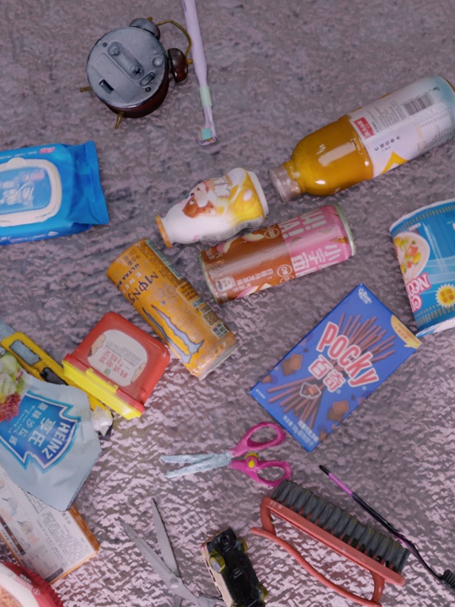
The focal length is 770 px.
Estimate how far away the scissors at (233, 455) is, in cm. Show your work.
Edge pixels: (165, 477), (286, 437)
Real size across the view ≈ 12.8 cm
Size in the image = sqrt((286 - 165)^2 + (477 - 437)^2) = 127 px
Distance from the camera = focal length * real size / size in the image = 770 * 12.8 / 127 = 77.6 cm
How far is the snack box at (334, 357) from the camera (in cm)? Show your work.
Edge pixels: (278, 423), (392, 312)
Real size across the view ≈ 15.8 cm
Size in the image = sqrt((392 - 278)^2 + (423 - 312)^2) = 159 px
Distance from the camera = focal length * real size / size in the image = 770 * 15.8 / 159 = 76.5 cm
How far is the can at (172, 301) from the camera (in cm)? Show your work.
Edge pixels: (123, 251), (219, 364)
Real size across the view ≈ 14.8 cm
Size in the image = sqrt((219 - 123)^2 + (364 - 251)^2) = 148 px
Distance from the camera = focal length * real size / size in the image = 770 * 14.8 / 148 = 77.0 cm
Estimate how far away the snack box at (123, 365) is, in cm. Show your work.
Edge pixels: (65, 356), (144, 410)
Real size across the view ≈ 9.5 cm
Size in the image = sqrt((144 - 65)^2 + (410 - 356)^2) = 96 px
Distance from the camera = focal length * real size / size in the image = 770 * 9.5 / 96 = 76.2 cm
